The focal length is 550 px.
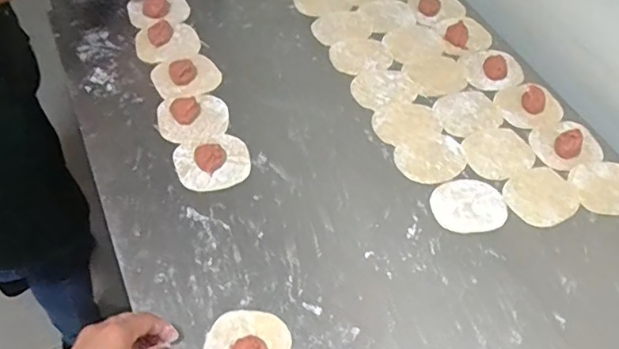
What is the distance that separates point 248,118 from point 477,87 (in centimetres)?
31.2

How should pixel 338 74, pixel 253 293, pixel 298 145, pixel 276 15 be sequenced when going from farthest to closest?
1. pixel 276 15
2. pixel 338 74
3. pixel 298 145
4. pixel 253 293

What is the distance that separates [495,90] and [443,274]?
296 millimetres

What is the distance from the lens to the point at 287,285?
561 millimetres

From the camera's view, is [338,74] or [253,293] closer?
[253,293]

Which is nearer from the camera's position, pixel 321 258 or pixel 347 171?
pixel 321 258

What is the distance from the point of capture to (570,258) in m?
0.599

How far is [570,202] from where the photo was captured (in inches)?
25.40

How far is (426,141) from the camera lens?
68.8 cm

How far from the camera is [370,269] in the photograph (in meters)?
0.576

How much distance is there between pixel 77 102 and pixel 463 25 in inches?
21.34

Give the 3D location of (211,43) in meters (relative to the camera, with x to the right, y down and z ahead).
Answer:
(-0.135, -0.182, 0.768)

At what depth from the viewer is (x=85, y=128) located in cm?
67.9

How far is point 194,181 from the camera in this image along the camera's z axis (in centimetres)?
62.8

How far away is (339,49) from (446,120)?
0.188 metres

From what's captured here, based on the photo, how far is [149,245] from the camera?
1.902ft

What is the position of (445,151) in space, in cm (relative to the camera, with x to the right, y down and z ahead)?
(16.6, -2.8, 68.0)

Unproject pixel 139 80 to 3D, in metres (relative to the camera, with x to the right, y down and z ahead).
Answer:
(-0.217, -0.120, 0.710)

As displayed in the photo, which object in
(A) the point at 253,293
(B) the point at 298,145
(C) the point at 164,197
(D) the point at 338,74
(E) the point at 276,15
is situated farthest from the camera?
(E) the point at 276,15

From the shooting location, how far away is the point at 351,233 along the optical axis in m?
0.600

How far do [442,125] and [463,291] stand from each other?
22.7cm

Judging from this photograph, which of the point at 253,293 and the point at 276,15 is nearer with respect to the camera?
the point at 253,293

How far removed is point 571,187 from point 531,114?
117 millimetres
